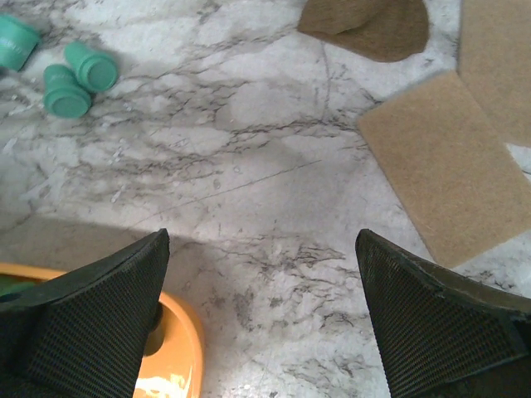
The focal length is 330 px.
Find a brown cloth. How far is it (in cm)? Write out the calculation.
Pixel: (386, 31)
Endpoints: (299, 31), (428, 31)
Size in the image = 428 - 299 = 129 px
Real size ≈ 11.8 cm
Distance from the camera = focal length × real size / size in the image = 330 × 11.8 / 129 = 30.2 cm
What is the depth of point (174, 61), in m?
0.312
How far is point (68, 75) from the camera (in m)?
0.285
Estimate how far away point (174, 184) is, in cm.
28.8
